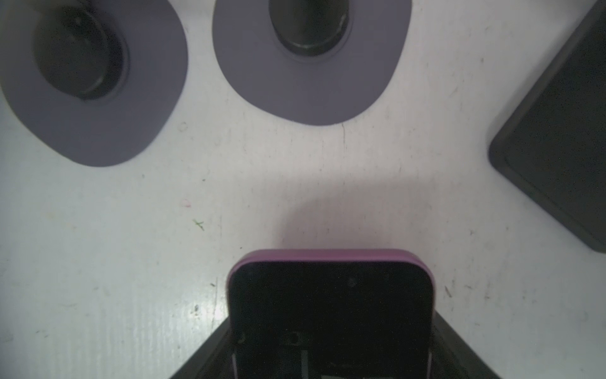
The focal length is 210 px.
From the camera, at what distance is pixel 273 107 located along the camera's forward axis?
9.3 cm

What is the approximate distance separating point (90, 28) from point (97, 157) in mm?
48

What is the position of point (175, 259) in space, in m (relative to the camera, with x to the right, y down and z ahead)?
(-0.068, 0.026, 0.097)

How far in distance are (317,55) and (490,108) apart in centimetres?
7.6

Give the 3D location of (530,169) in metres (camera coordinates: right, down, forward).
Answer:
(0.082, -0.011, 0.083)

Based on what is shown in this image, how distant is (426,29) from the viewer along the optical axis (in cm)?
9.0

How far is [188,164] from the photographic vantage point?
0.095m

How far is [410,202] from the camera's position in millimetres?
93

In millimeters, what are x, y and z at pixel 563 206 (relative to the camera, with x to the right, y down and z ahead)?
(95, 3, 83)

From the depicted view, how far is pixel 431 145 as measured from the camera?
92 millimetres

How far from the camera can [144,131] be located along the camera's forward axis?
0.095 meters

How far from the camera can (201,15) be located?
0.306ft

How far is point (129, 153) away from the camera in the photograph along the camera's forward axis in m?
0.095

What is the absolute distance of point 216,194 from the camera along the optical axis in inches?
3.75

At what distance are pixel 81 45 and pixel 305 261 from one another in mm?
120

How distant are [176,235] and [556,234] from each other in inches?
6.62

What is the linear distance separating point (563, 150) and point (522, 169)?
0.67 inches

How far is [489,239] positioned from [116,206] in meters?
0.168
